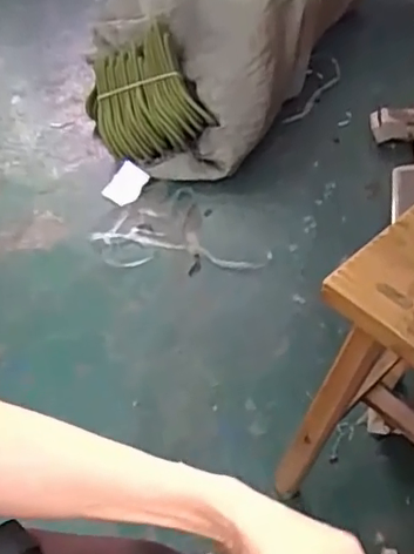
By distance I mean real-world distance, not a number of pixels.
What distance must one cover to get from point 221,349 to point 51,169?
2.294 feet

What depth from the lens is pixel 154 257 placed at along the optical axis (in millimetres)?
1425

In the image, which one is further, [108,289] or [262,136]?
[262,136]

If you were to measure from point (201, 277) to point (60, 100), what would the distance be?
2.272ft

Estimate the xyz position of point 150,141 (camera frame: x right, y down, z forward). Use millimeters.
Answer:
(-125, -298, 1542)

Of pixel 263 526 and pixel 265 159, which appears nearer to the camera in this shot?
pixel 263 526

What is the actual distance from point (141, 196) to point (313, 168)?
39.7 centimetres

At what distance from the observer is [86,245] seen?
145.1cm

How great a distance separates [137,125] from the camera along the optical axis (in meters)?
1.556

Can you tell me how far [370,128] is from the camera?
1.488 meters

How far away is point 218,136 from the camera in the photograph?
1507mm

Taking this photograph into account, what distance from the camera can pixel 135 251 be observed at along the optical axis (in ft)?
4.738

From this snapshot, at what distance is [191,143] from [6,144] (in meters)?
0.483

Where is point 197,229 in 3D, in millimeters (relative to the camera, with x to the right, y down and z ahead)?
(-19, -98, 1444)

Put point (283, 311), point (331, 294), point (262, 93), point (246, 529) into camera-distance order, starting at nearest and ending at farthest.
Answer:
point (246, 529), point (331, 294), point (283, 311), point (262, 93)

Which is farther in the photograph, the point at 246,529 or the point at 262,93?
the point at 262,93

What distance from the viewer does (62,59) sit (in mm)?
1860

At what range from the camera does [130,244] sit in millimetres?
1448

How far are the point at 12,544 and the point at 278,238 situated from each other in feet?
3.528

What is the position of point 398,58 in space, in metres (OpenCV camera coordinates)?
(0.455, -0.509, 1.628)

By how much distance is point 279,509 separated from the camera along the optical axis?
1.266 feet

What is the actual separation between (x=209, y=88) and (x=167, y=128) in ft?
0.416

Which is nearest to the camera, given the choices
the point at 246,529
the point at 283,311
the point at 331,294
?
the point at 246,529
